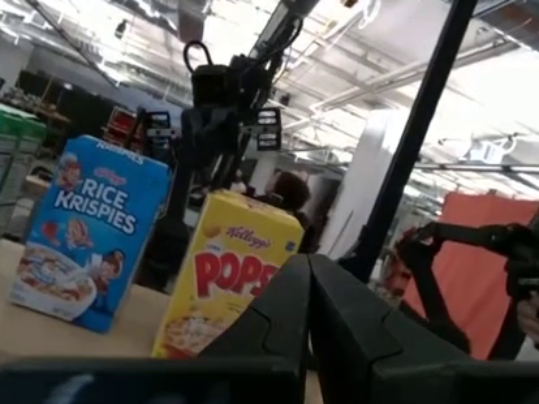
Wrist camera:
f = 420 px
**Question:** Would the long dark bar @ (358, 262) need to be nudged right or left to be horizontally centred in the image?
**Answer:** left

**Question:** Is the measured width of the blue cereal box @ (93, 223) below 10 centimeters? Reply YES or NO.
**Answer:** YES

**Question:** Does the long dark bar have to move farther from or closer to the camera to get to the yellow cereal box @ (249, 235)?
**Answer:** closer

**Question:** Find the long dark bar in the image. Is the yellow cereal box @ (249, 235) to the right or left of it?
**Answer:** left

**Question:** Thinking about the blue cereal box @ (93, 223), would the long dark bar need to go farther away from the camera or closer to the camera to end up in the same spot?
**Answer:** closer

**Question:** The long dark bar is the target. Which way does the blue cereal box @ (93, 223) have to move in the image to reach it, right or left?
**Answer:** right

